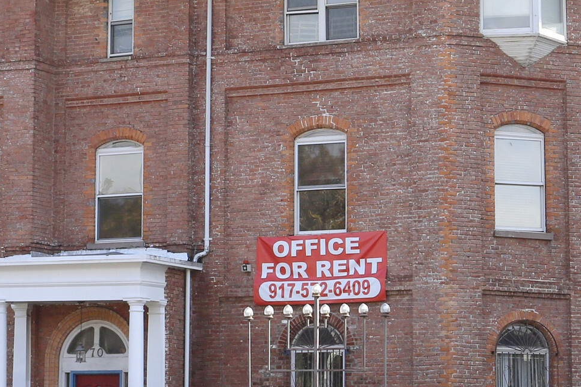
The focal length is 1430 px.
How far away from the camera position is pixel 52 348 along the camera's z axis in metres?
25.3

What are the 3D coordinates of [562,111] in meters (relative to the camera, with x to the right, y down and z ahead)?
(4.70, -1.41, 25.03)

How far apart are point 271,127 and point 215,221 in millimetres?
1933

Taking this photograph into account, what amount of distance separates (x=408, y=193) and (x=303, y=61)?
307cm

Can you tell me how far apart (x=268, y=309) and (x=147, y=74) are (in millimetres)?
5360

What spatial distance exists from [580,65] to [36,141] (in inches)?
380

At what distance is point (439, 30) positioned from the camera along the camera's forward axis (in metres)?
24.3

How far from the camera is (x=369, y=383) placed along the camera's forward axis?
23.9 metres

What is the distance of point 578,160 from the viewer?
24.8 m

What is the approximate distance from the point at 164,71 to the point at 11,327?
17.5 feet

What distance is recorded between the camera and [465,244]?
78.3ft

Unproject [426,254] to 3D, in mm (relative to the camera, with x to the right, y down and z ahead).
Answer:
(2252, 1010, 23818)

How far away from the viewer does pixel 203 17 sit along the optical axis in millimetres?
25789

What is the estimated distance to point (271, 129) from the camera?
82.8 ft

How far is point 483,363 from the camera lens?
77.8ft

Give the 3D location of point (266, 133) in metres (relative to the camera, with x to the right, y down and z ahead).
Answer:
(-0.43, -1.06, 25.24)

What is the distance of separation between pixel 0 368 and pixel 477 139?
901cm

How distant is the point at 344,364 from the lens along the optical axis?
24.2 m
